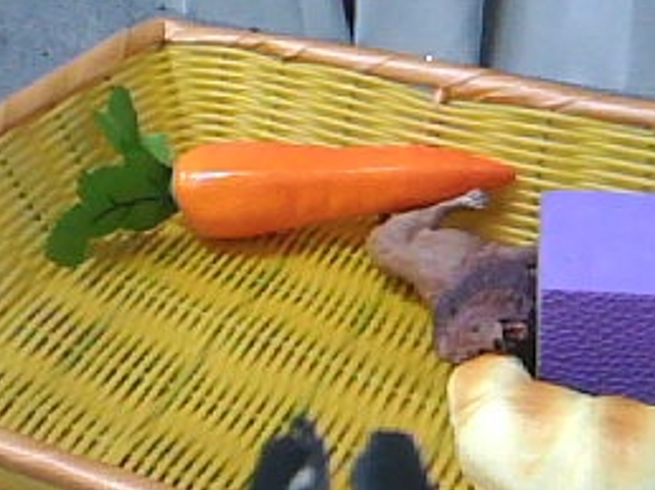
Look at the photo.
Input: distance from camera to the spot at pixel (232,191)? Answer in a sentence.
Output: The estimated depth of the spot at pixel (232,191) from the camera is 0.507 metres.
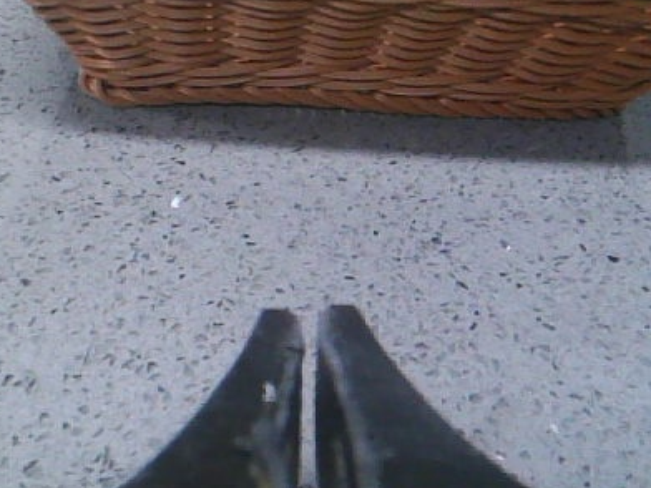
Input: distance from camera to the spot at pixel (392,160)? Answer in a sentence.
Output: The estimated depth of the spot at pixel (392,160) from the camera is 0.241 metres.
